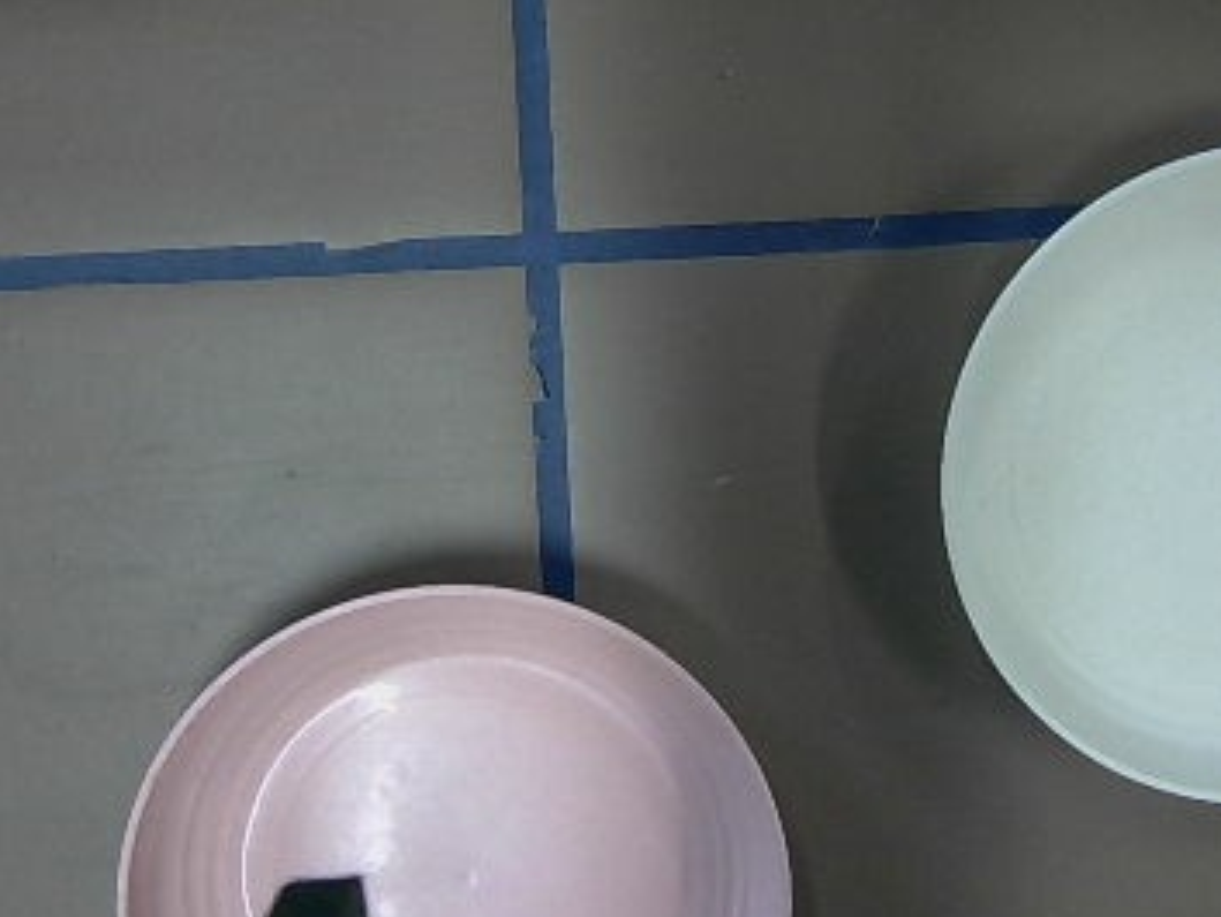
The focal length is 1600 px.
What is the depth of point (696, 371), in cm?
49.8
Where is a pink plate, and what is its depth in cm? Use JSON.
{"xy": [551, 811], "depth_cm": 51.0}
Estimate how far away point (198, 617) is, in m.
0.500
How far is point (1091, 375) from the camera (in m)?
0.497
